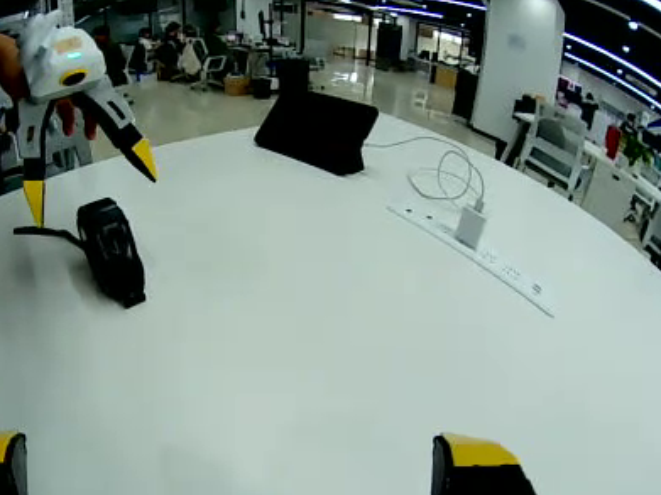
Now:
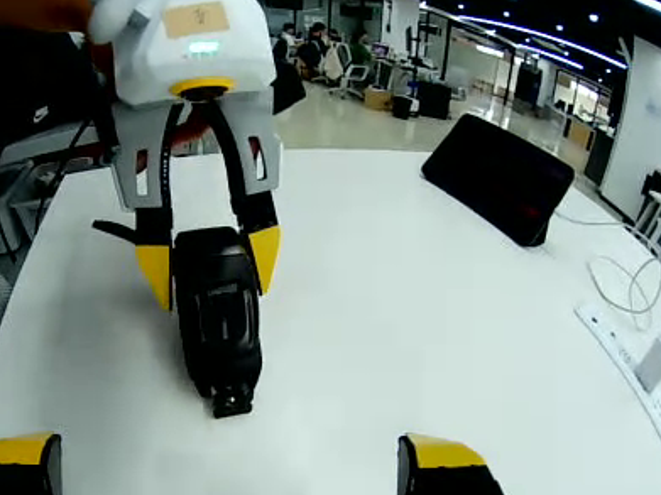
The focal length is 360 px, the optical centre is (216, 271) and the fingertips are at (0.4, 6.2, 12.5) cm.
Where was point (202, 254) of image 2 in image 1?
[94, 211]
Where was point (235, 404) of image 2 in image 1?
[135, 296]
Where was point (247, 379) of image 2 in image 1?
[138, 277]
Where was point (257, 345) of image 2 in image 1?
[137, 255]
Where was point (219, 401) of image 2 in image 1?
[124, 297]
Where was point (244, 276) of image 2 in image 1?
[120, 218]
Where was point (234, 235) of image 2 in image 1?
[111, 201]
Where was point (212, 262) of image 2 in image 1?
[101, 214]
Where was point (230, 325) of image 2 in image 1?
[119, 243]
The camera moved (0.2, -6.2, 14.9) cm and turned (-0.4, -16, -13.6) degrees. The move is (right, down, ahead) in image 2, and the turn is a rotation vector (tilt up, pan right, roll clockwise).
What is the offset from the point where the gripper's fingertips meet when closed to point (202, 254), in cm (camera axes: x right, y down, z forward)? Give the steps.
Same point in image 1: (94, 211)
Lens distortion: too large to triangulate
Depth ≈ 19.5 cm
Right of the camera = (x − centre x) × depth ÷ focal length = (202 − 216) × 19.5 ÷ 360 = -0.8 cm
Down from the camera = (y − centre y) × depth ÷ focal length = (254 − 271) × 19.5 ÷ 360 = -0.9 cm
Offset = (right, down, depth) − fingertips = (-0.8, -0.9, 19.5) − (0.4, 6.2, 12.5) = (-1.2, -7.1, 7.0) cm
Would closing now pinch that exact spot? no
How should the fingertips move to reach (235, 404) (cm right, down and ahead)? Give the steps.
Same point in image 1: (135, 296)
Lens distortion: small
With the camera's turn undone = (135, 296) rotated by (0.4, 16, 13.6) degrees = (233, 285)
Shift in y = 285 − 404 = -119 px
Pixels from centre = 285 − 271 = 14 px
Depth = (focal length × move down − pixels from centre × move ahead) ÷ shift = (360 × (-6.2) − 14 × 14.9) ÷ (-119) = (-2232 − 208.6) ÷ (-119) = -2440.6 ÷ (-119) = 20.5 cm
Right of the camera ≈ 1.1 cm
Down from the camera ≈ 8.0 cm
Offset = (right, down, depth) − fingertips = (1.1, 8.0, 20.5) − (0.4, 6.2, 12.5) = (0.7, 1.8, 8.0) cm
Would closing now pinch that exact spot? no
